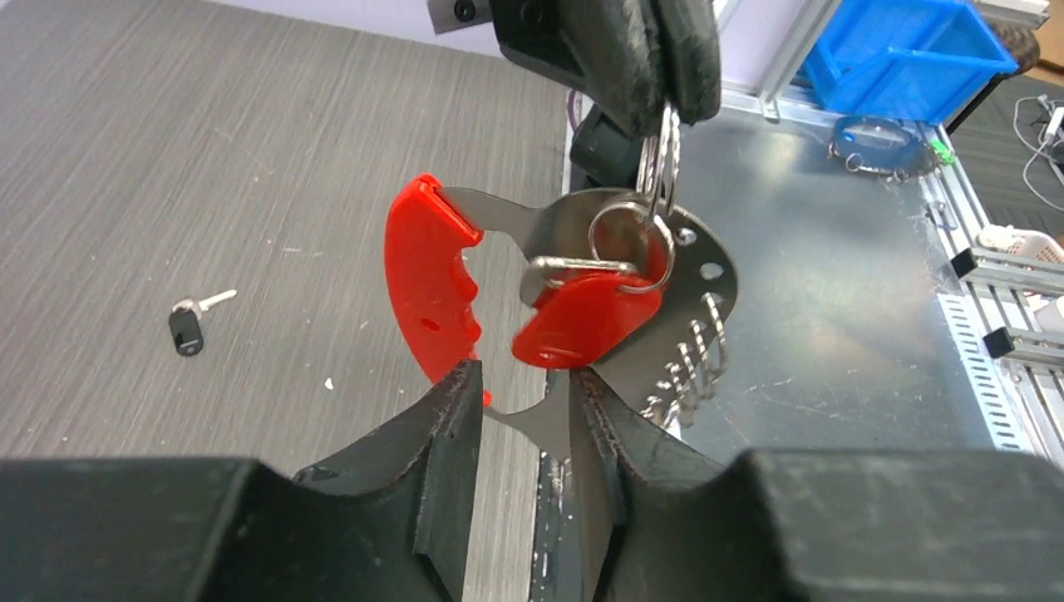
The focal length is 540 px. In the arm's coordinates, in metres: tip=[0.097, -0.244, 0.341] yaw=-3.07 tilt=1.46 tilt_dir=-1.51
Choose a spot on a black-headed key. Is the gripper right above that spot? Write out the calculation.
Black-headed key: at (187, 329)
Going straight down, the gripper lands at: (471, 558)
Offset right in the image ≈ -0.262 m
Offset up in the image ≈ 0.178 m
Image right, in the arm's axes = (cos(yaw), sin(yaw)) = (cos(-3.07), sin(-3.07)) = (-0.997, -0.072)
Image up, in the arm's axes = (-sin(yaw), cos(yaw)) = (0.072, -0.997)
Move = offset right · image right + offset up · image up = -0.262 · (-0.997, -0.072) + 0.178 · (0.072, -0.997) = (0.274, -0.159) m
Target = tip + move = (0.097, -0.244) + (0.274, -0.159) = (0.371, -0.403) m
Length of the move = √(0.274² + (-0.159)²) = 0.317 m
Lined up (within 0.02 m)? 0.317 ≥ 0.02, so no
